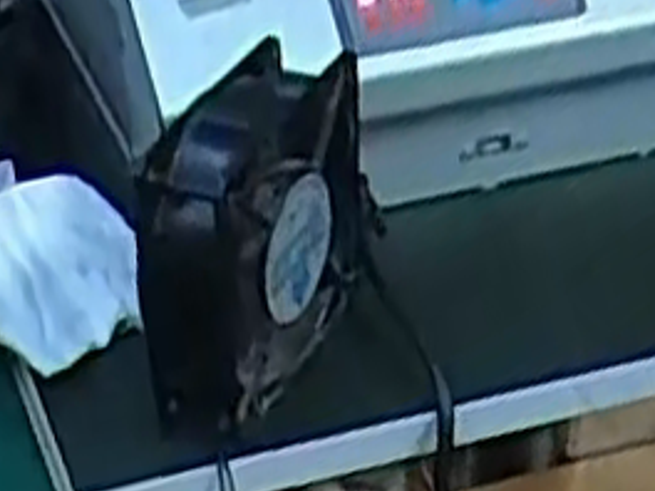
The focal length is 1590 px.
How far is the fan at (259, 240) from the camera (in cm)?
62.6
